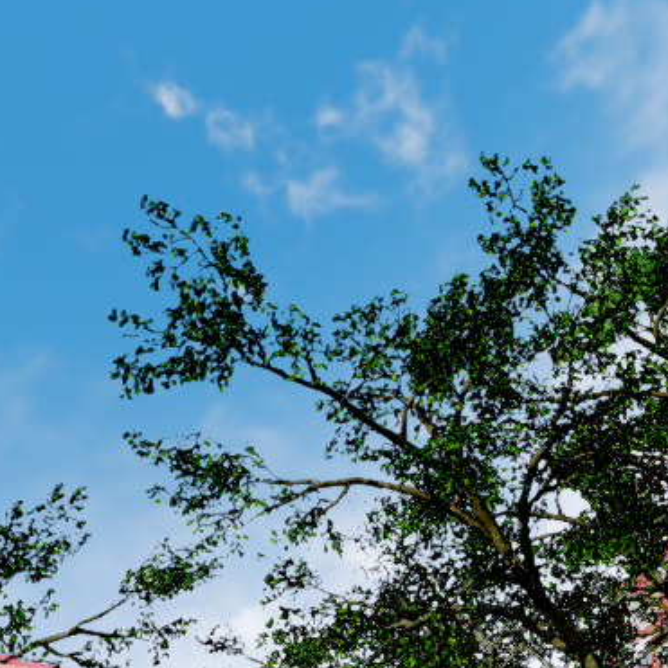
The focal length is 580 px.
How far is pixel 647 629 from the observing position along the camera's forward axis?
38.0 meters

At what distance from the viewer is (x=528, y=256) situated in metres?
15.7

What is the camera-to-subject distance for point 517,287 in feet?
51.6

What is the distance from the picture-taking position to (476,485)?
14.8 metres

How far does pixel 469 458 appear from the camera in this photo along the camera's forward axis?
20440mm

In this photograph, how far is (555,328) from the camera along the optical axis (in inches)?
491

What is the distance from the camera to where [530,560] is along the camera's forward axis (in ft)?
50.4

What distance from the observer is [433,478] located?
14899 mm
